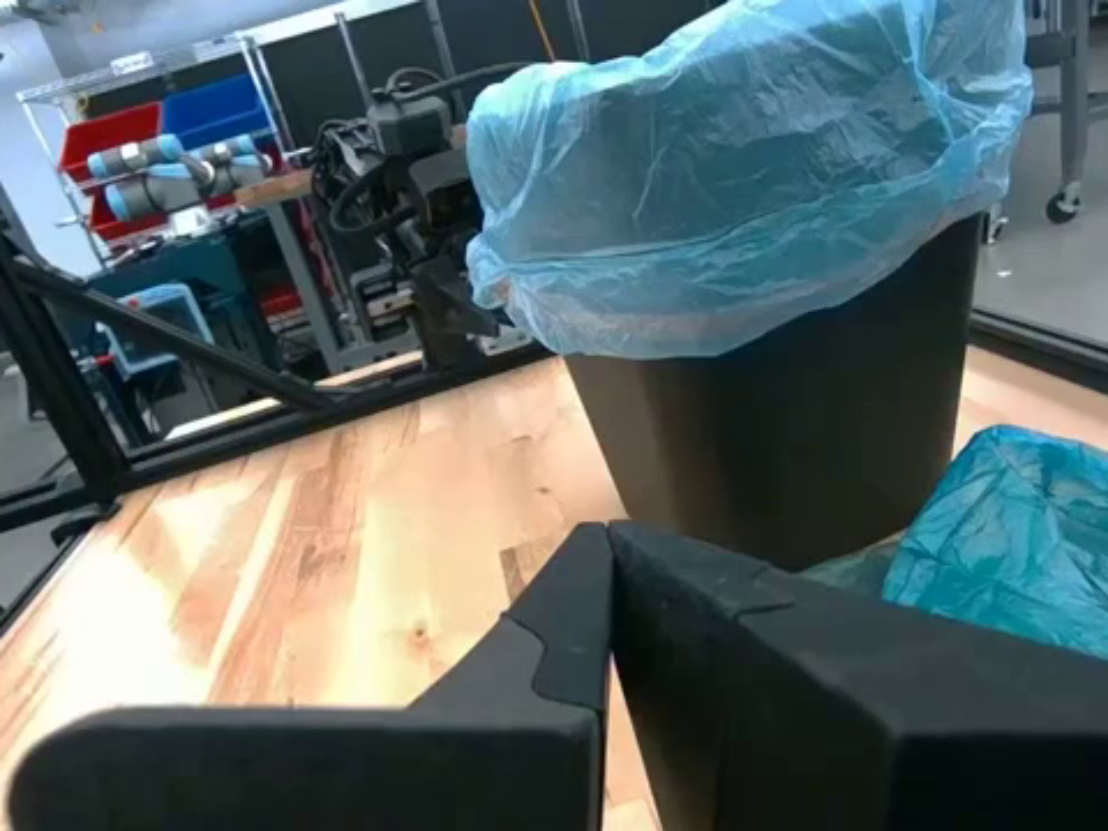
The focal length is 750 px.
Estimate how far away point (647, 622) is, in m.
0.082
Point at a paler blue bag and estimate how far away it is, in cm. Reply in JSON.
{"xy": [719, 176], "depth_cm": 25.5}
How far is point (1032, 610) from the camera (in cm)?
18.4
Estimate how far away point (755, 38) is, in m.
0.244
